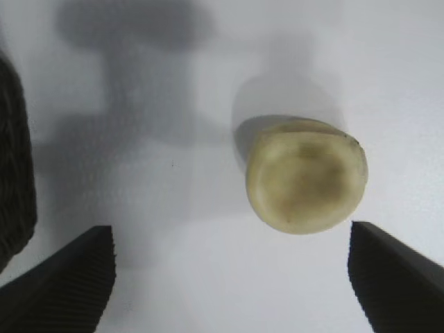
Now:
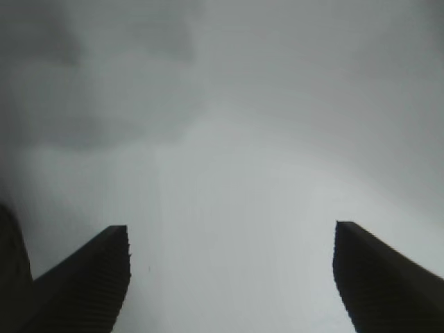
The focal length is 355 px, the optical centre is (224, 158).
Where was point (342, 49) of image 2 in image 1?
out of view
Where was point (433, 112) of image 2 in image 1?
out of view
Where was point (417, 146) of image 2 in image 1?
out of view
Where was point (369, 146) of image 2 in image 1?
out of view
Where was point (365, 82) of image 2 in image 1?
out of view
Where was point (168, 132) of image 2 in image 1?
out of view
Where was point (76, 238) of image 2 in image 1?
[74, 90]
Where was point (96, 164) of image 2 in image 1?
out of view
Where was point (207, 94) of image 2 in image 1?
out of view
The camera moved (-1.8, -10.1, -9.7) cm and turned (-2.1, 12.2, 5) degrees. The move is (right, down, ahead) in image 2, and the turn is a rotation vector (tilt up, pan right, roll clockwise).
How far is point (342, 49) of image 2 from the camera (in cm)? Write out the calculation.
In image 1: out of view, so can't triangulate
Depth by eye ≈ 26.8 cm
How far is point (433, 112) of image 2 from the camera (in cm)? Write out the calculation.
In image 1: out of view, so can't triangulate
Depth by eye ≈ 27.7 cm
